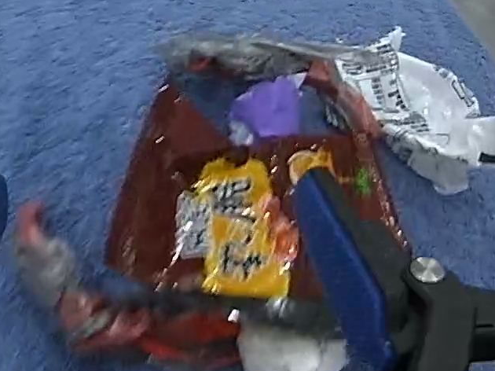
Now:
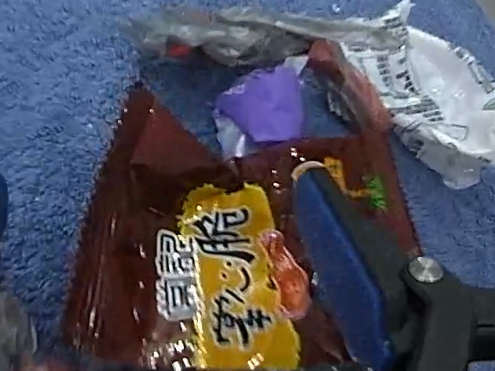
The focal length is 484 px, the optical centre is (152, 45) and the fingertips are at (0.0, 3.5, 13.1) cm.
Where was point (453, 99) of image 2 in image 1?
[441, 115]
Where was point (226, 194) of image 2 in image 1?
[235, 167]
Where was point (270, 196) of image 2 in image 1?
[270, 174]
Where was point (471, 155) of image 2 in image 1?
[451, 156]
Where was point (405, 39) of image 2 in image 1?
[395, 63]
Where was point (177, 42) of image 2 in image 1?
[197, 55]
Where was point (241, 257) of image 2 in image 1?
[245, 219]
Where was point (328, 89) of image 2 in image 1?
[326, 104]
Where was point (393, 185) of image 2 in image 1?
[380, 182]
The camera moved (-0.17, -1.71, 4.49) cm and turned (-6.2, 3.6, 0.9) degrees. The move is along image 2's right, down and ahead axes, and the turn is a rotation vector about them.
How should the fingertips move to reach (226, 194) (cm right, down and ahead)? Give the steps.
Match in image 1: (235, 167)
Lens distortion: small
Without the rotation = (235, 167) rotated by (6.2, -3.6, -0.9) degrees = (204, 111)
Shift in y = 111 − 194 = -83 px
Pixels from centre = 111 − 45 = 66 px
Depth = (focal length × move down − pixels from centre × move ahead) ÷ shift = (484 × (-1.71) − 66 × 4.49) ÷ (-83) = (-827.64 − 296.34) ÷ (-83) = -1123.98 ÷ (-83) = 13.5 cm
Right of the camera ≈ 2.2 cm
Down from the camera ≈ 4.3 cm
From the fingertips = (right, down, depth) − fingertips = (2.2, 4.3, 13.5) − (0.0, 3.5, 13.1) = (2.2, 0.8, 0.4) cm
Between the fingers? maybe
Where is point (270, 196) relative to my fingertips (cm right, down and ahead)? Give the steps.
Match in image 1: (270, 174)
Lens distortion: noticeable, but triangulation still works here
Without the rotation = (270, 174) rotated by (6.2, -3.6, -0.9) degrees = (238, 116)
Shift in y = 116 − 196 = -80 px
Pixels from centre = 116 − 45 = 71 px
Depth = (focal length × move down − pixels from centre × move ahead) ÷ shift = (484 × (-1.71) − 71 × 4.49) ÷ (-80) = (-827.64 − 318.79) ÷ (-80) = -1146.43 ÷ (-80) = 14.3 cm
Right of the camera ≈ 3.7 cm
Down from the camera ≈ 4.8 cm
From the fingertips = (right, down, depth) − fingertips = (3.7, 4.8, 14.3) − (0.0, 3.5, 13.1) = (3.7, 1.3, 1.2) cm
Between the fingers? maybe
